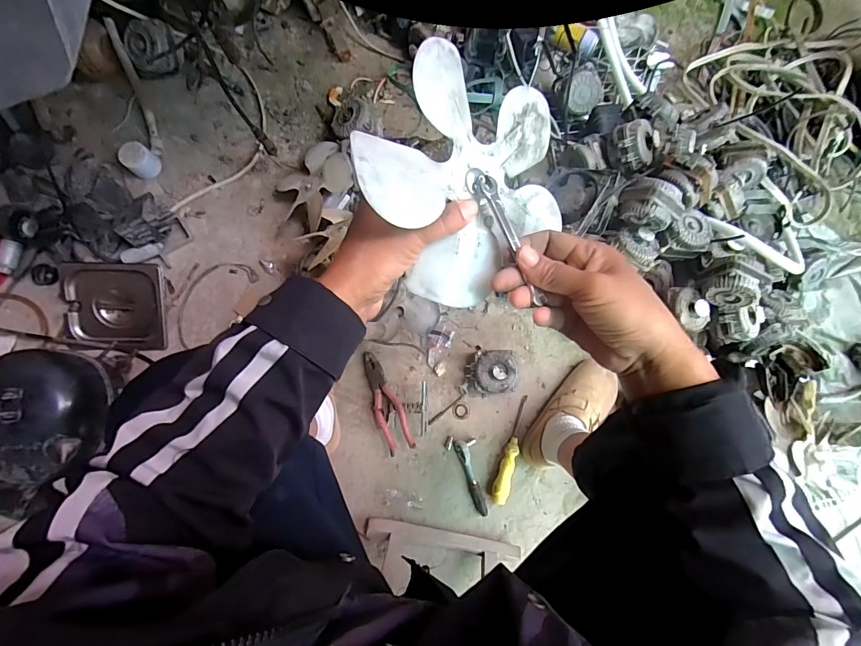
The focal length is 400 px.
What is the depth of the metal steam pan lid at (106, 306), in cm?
73.3
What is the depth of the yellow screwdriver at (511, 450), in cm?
78.5
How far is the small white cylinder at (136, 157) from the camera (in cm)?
75.6
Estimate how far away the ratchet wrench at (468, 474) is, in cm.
77.4
